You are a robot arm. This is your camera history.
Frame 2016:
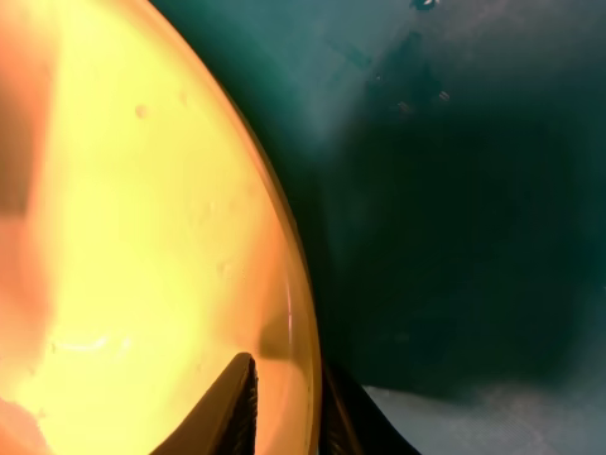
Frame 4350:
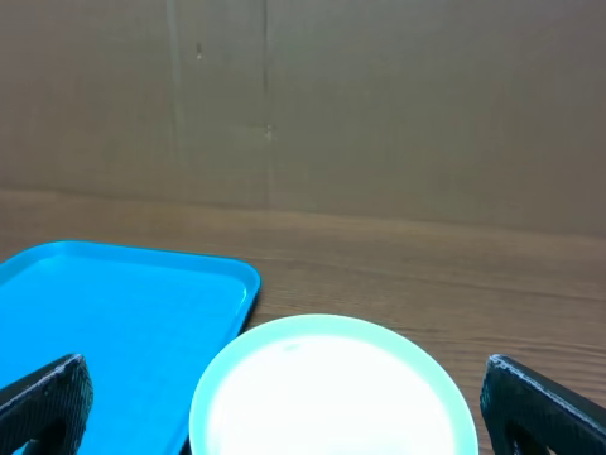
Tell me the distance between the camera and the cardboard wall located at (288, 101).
about 57.8cm
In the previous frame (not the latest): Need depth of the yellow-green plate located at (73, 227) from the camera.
about 11.4cm
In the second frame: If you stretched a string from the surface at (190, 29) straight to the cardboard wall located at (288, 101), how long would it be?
about 16.8cm
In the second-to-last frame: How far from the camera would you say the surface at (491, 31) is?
about 7.5cm
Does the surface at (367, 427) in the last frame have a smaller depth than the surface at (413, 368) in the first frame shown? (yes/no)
no
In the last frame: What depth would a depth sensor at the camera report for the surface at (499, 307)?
about 42.5cm
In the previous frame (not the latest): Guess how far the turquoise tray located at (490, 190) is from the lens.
about 8.2cm
